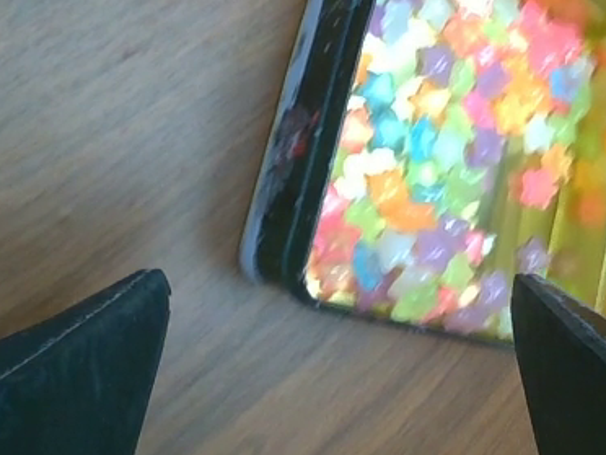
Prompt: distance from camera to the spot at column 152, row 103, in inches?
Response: ~9.4 inches

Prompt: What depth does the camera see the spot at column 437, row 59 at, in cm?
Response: ~28.5 centimetres

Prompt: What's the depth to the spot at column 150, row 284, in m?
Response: ~0.142 metres

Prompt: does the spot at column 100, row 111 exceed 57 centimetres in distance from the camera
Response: no

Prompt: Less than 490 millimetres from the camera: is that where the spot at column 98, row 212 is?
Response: yes

